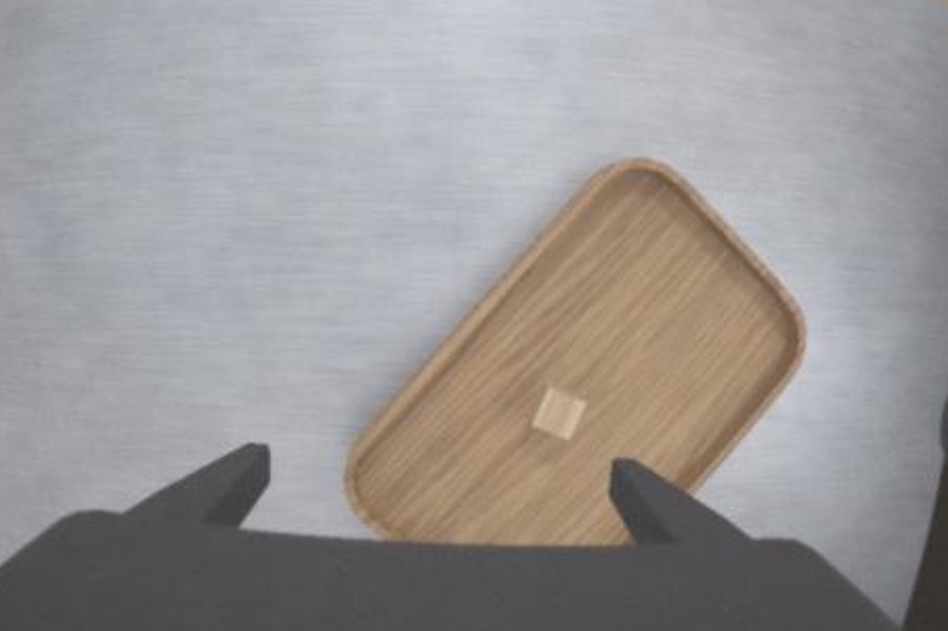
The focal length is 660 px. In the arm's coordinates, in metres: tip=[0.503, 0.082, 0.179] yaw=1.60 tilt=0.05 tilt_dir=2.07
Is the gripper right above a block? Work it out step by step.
Block: pixel (554, 409)
Going straight down, the gripper lands at: (429, 340)
Offset right in the picture ≈ 0.072 m
Offset up in the picture ≈ -0.033 m
Picture right, in the arm's axes = (cos(yaw), sin(yaw)) = (cos(1.60), sin(1.60)) = (-0.029, 1.000)
Picture up, in the arm's axes = (-sin(yaw), cos(yaw)) = (-1.000, -0.029)
Move = offset right × picture right + offset up × picture up = 0.072 × (-0.029, 1.000) + (-0.033) × (-1.000, -0.029) = (0.031, 0.073) m
Target = tip + move = (0.503, 0.082) + (0.031, 0.073) = (0.534, 0.155) m
Distance to move = √(0.031² + 0.073²) = 0.079 m
Lined up (within 0.02 m)? 0.079 ≥ 0.02, so no
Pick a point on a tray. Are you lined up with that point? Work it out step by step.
Tray: pixel (602, 334)
Going straight down, the gripper lands at: (429, 340)
Offset right in the picture ≈ 0.103 m
Offset up in the picture ≈ 0.008 m
Picture right, in the arm's axes = (cos(yaw), sin(yaw)) = (cos(1.60), sin(1.60)) = (-0.029, 1.000)
Picture up, in the arm's axes = (-sin(yaw), cos(yaw)) = (-1.000, -0.029)
Move = offset right × picture right + offset up × picture up = 0.103 × (-0.029, 1.000) + 0.008 × (-1.000, -0.029) = (-0.011, 0.103) m
Target = tip + move = (0.503, 0.082) + (-0.011, 0.103) = (0.492, 0.185) m
Distance to move = √((-0.011)² + 0.103²) = 0.104 m
Lined up (within 0.02 m)? 0.104 ≥ 0.02, so no
